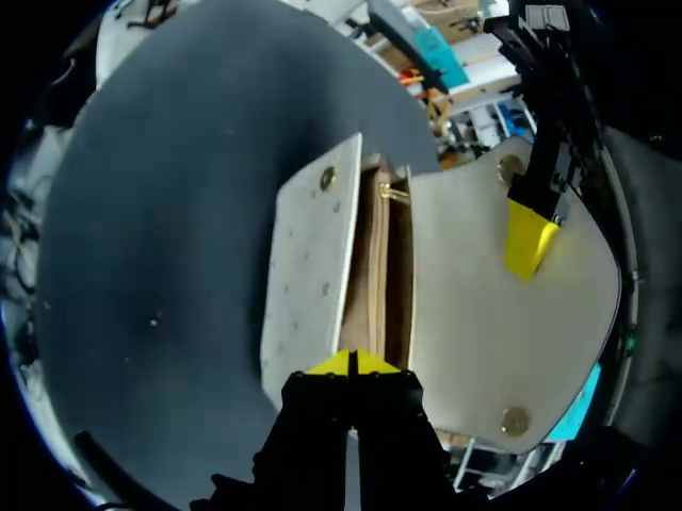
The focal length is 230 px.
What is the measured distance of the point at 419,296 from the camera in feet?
0.51

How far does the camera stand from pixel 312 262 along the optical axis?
5.57 inches

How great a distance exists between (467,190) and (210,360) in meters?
0.24

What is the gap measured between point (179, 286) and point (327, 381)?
0.16 meters

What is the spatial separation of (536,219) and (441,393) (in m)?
0.13

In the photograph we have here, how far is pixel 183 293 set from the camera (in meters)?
0.15

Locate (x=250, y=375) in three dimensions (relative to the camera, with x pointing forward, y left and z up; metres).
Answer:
(0.186, 0.099, -0.108)

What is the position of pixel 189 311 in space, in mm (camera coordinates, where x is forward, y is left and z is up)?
(153, 139, -40)

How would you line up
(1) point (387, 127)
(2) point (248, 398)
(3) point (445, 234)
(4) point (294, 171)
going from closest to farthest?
(3) point (445, 234)
(2) point (248, 398)
(4) point (294, 171)
(1) point (387, 127)

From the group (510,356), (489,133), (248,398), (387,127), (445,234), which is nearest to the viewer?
(510,356)

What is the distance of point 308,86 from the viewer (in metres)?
0.26

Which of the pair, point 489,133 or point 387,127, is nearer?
point 387,127

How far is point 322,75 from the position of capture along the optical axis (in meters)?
0.28

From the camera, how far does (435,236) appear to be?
0.481 ft

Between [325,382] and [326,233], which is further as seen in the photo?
[326,233]

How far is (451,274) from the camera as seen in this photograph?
0.450 ft

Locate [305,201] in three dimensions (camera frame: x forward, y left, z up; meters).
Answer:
(0.163, 0.035, 0.047)

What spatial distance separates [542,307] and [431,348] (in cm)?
8.3

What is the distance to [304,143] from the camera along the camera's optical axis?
0.25 m

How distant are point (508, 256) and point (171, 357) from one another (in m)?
0.25

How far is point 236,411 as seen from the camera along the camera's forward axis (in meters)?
0.17

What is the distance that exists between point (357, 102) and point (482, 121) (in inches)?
126.98

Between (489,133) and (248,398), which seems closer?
(248,398)
